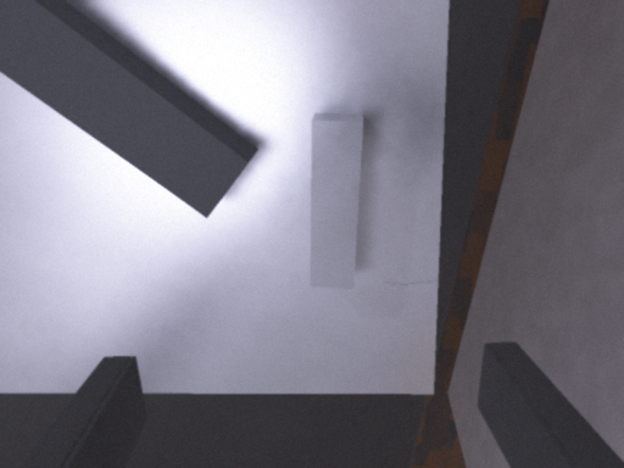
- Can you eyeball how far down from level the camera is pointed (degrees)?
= 64
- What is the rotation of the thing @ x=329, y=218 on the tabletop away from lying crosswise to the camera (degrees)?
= 90
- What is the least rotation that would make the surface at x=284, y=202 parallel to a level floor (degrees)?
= 0
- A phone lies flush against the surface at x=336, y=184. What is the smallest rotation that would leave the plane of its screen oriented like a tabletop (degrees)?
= 0
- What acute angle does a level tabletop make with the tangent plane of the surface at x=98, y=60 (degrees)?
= 0
